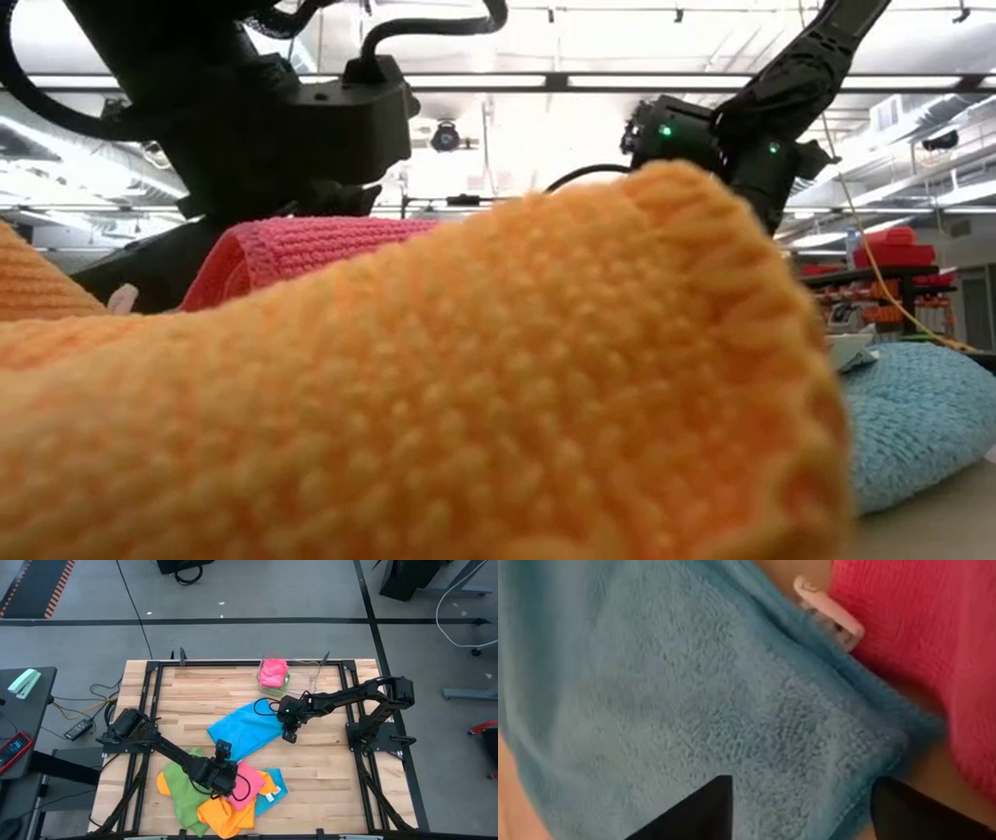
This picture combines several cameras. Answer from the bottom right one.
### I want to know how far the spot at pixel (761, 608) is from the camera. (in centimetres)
Depth: 14.6 centimetres.

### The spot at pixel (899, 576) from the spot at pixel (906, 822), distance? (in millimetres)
I get 63 millimetres.

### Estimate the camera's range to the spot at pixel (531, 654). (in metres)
Its depth is about 0.240 metres.

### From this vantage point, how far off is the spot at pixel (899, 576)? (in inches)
Around 4.2 inches.

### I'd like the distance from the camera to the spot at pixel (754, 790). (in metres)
0.150 metres from the camera.

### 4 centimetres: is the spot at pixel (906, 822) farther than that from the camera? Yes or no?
Yes.

